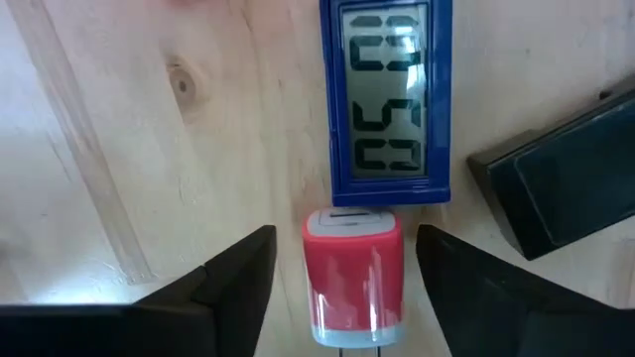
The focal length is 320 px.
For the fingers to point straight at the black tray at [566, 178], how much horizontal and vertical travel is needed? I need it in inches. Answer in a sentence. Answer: Pointing the fingers straight at the black tray calls for a shift of 2.3 in right and 1.0 in up.
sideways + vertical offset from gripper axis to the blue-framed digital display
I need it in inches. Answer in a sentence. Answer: For a straight-on approach to the blue-framed digital display, shift the end effector 0.3 in right and 1.8 in up.
